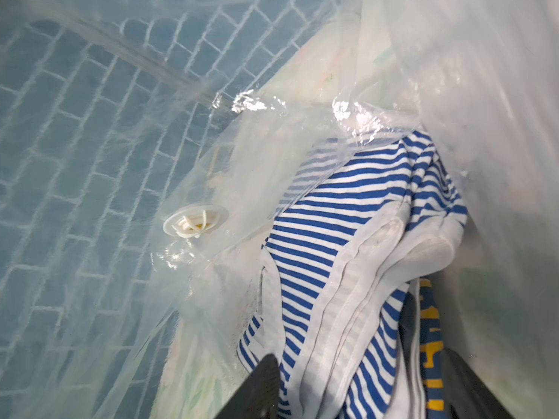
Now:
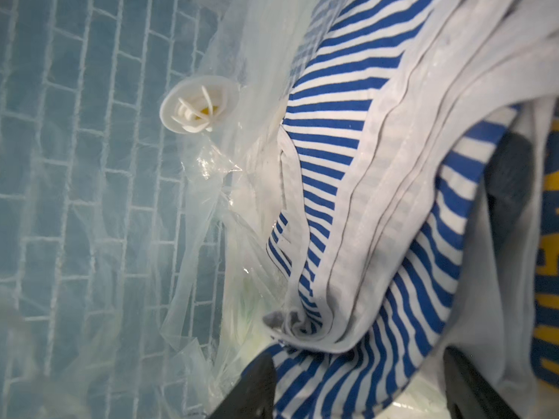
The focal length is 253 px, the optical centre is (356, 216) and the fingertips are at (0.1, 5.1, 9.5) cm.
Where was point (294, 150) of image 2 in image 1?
[275, 268]
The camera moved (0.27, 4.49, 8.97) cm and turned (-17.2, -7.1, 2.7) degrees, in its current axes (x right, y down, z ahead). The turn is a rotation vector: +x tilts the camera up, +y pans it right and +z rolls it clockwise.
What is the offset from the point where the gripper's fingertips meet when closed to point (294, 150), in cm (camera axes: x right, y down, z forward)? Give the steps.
In image 1: (275, 268)
Lens distortion: small, but non-square pixels can throw off triangulation
Depth by eye: about 18.3 cm
Right of the camera: about -4.5 cm
Down from the camera: about -4.5 cm
From the fingertips = (right, down, depth) - fingertips = (-4.5, -4.5, 18.3) - (0.1, 5.1, 9.5) = (-4.6, -9.6, 8.8) cm
Between the fingers? no
